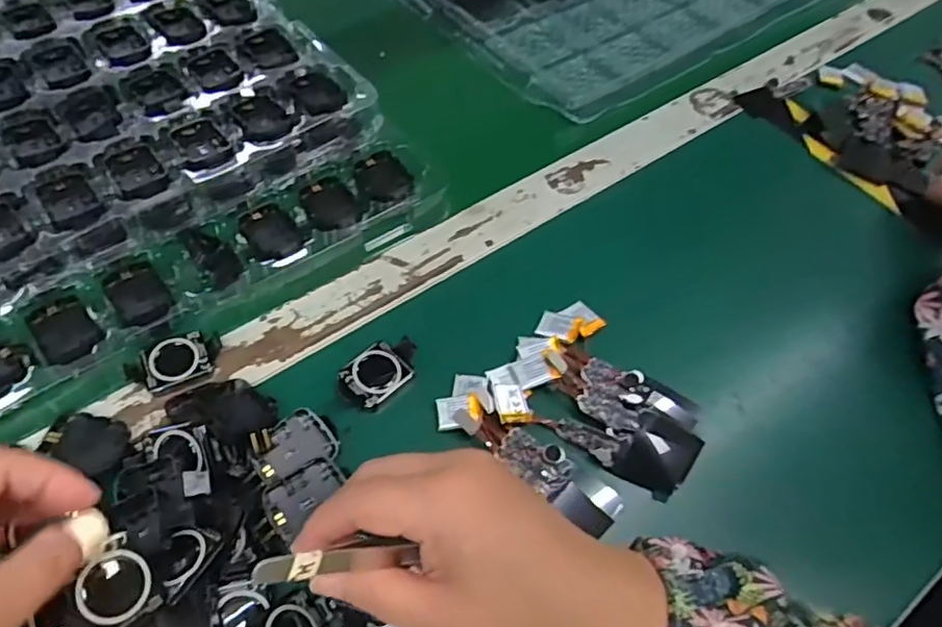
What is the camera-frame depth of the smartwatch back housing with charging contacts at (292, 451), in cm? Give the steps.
Opposite edges: (254, 467), (335, 433)
True size across the view ≈ 4.6 cm
Size in the image = sqrt((335 - 254)^2 + (467 - 433)^2) = 88 px
Focal length ≈ 630 px
Distance = focal length * true size / size in the image = 630 * 4.6 / 88 = 32.9 cm
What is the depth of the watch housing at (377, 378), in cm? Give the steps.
Opposite edges: (346, 399), (414, 342)
True size across the view ≈ 5.3 cm
Size in the image = sqrt((414 - 346)^2 + (399 - 342)^2) = 89 px
Distance = focal length * true size / size in the image = 630 * 5.3 / 89 = 37.5 cm
